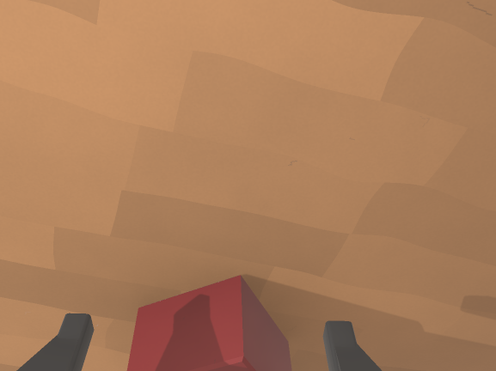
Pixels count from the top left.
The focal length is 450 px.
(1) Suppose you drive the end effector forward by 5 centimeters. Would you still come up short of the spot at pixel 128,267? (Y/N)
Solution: N
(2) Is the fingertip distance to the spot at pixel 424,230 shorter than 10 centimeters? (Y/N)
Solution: Y
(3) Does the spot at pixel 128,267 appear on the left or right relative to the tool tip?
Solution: left
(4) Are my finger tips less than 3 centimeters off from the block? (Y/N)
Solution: Y
